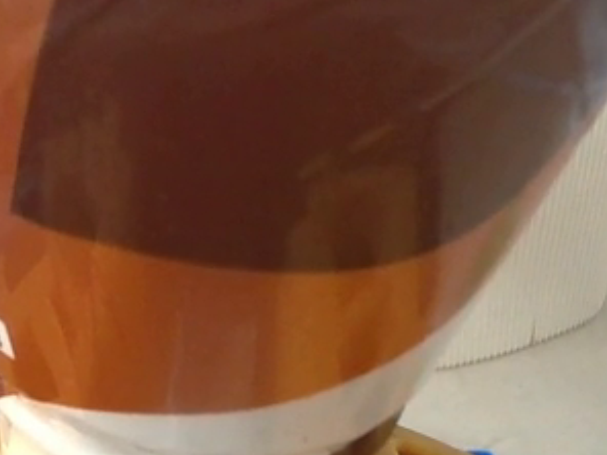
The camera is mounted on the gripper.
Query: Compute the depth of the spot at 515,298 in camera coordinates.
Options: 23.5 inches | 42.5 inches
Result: 23.5 inches
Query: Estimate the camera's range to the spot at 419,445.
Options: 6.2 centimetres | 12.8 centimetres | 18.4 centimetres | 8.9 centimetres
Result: 8.9 centimetres
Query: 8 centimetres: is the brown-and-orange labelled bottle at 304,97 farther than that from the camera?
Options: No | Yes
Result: No
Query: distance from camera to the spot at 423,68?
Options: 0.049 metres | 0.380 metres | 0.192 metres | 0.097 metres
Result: 0.049 metres
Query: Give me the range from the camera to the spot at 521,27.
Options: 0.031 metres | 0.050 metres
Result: 0.050 metres
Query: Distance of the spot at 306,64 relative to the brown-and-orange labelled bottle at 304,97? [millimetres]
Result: 2 millimetres
